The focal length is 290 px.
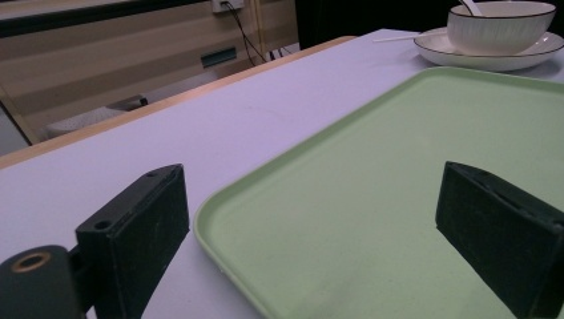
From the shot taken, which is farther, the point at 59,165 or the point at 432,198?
the point at 59,165

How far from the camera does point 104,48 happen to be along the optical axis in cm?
111.9

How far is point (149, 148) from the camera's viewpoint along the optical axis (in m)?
0.309

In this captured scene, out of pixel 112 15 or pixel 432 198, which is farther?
pixel 112 15

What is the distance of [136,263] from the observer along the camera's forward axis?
0.067 meters

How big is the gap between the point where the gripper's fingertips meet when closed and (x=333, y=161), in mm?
142

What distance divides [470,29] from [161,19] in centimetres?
120.2

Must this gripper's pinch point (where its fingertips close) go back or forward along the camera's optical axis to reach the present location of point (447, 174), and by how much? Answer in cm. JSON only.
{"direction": "back", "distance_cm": 2.3}

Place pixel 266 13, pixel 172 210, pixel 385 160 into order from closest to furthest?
1. pixel 172 210
2. pixel 385 160
3. pixel 266 13

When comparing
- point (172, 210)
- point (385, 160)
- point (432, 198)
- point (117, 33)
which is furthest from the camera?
point (117, 33)

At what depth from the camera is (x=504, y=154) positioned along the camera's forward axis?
0.763 feet

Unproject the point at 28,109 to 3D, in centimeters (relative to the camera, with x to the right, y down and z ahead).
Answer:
(-93.2, -18.5, 105.3)

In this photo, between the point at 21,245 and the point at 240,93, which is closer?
the point at 21,245

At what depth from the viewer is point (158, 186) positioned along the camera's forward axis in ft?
0.263

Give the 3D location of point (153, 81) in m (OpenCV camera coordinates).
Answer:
(-0.577, -0.351, 1.291)

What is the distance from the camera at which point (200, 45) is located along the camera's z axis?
1.350m

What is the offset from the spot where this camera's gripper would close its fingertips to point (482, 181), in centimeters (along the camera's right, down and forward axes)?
(4.5, -0.2, -3.5)

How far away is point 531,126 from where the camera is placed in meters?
0.261

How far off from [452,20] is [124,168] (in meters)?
0.430

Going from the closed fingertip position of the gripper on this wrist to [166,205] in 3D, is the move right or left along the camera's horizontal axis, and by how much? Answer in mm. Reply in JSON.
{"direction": "left", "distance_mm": 42}

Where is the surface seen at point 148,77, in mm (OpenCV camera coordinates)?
(-592, -363, 1271)

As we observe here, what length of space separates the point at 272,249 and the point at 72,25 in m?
1.136

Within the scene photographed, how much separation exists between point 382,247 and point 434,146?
4.92 inches

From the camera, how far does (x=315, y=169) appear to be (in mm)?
244

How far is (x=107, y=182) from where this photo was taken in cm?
26.5

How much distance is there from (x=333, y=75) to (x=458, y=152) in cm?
23.7

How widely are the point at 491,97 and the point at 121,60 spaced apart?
128.4 centimetres
